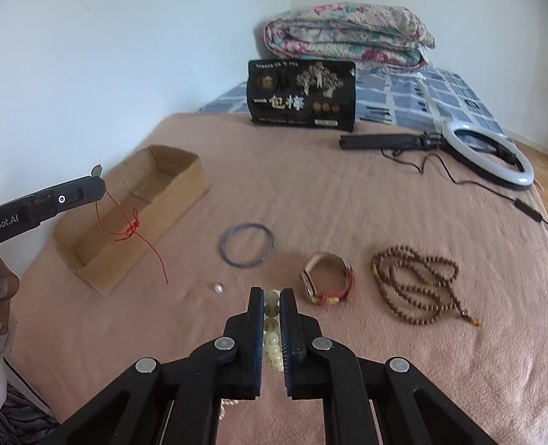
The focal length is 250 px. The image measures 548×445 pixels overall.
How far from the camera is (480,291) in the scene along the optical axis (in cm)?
21.8

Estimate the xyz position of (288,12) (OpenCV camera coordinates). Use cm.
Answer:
(7.2, -91.1, 81.2)

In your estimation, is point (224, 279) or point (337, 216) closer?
point (224, 279)

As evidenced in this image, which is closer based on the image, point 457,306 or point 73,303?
point 457,306

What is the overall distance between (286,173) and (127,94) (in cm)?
48.9

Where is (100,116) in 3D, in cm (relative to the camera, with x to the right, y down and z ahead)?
(-42.0, -26.3, 46.8)

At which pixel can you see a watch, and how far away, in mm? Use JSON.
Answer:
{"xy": [327, 278], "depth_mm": 270}

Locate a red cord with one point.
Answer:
[131, 229]

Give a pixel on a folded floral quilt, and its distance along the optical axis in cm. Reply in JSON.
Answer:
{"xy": [347, 36], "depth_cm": 82.0}

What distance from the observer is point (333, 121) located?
482 mm

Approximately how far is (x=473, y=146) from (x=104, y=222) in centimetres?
79.4

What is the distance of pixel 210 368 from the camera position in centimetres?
6.6

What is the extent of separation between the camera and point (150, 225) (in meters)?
0.321

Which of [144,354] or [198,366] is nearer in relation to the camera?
[198,366]

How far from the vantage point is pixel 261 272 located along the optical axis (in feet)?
0.944

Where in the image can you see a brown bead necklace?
[416,279]

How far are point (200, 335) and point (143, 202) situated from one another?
0.895ft

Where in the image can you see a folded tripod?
(486, 152)

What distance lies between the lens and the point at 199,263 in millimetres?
308

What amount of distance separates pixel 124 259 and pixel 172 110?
563 millimetres

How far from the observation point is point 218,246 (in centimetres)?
32.4

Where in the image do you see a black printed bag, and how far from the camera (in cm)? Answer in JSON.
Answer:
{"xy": [302, 100], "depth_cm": 48.5}

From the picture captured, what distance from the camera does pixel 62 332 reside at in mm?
249
